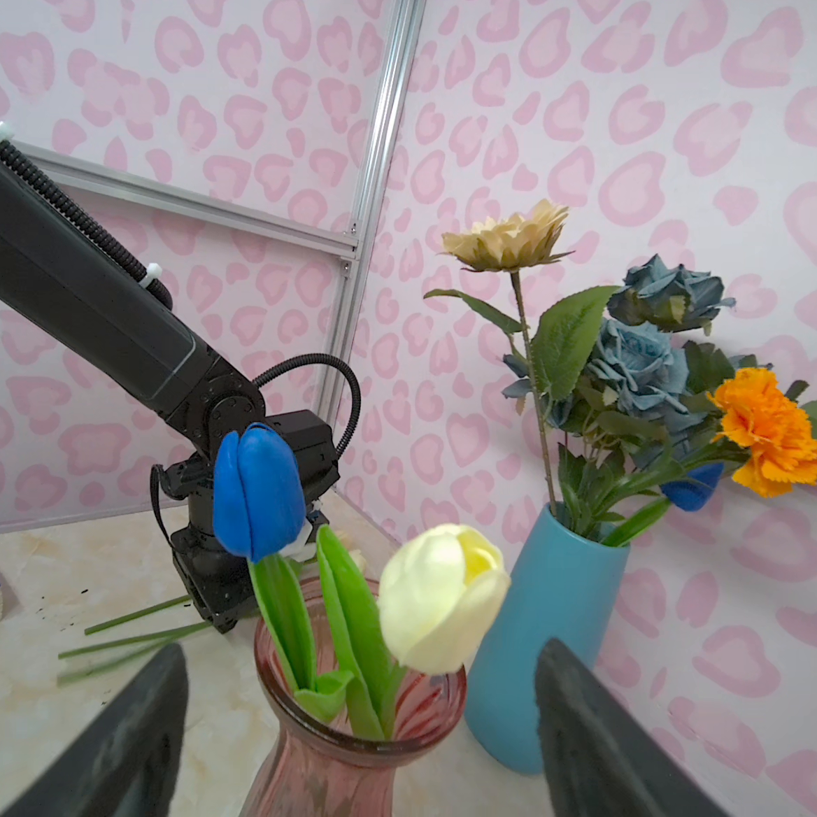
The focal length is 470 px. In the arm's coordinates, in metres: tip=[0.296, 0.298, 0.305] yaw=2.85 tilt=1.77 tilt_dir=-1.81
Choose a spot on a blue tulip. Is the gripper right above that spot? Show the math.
Blue tulip: at (259, 490)
Spot straight below the gripper: below the image
Offset right in the image ~ -0.033 m
Offset up in the image ~ 0.063 m
Image right, in the arm's axes = (cos(yaw), sin(yaw)) = (cos(2.85), sin(2.85)) = (-0.958, 0.287)
Image up, in the arm's axes = (-sin(yaw), cos(yaw)) = (-0.287, -0.958)
Move = offset right * image right + offset up * image up = -0.033 * (-0.958, 0.287) + 0.063 * (-0.287, -0.958) = (0.014, -0.070) m
New position = tip + move = (0.296, 0.298) + (0.014, -0.070) = (0.310, 0.228) m
Distance to move = sqrt(0.014**2 + (-0.070)**2) = 0.071 m
Lined up (within 0.02 m)? 0.071 >= 0.02, so no
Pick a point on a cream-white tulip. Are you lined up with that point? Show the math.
Cream-white tulip: at (444, 595)
Spot straight below the gripper: below the image
Offset right in the image ~ 0.019 m
Offset up in the image ~ 0.016 m
Image right, in the arm's axes = (cos(yaw), sin(yaw)) = (cos(2.85), sin(2.85)) = (-0.958, 0.287)
Image up, in the arm's axes = (-sin(yaw), cos(yaw)) = (-0.287, -0.958)
Move = offset right * image right + offset up * image up = 0.019 * (-0.958, 0.287) + 0.016 * (-0.287, -0.958) = (-0.023, -0.010) m
New position = tip + move = (0.296, 0.298) + (-0.023, -0.010) = (0.273, 0.288) m
Distance to move = sqrt((-0.023)**2 + (-0.010)**2) = 0.025 m
Lined up (within 0.02 m)? 0.025 >= 0.02, so no
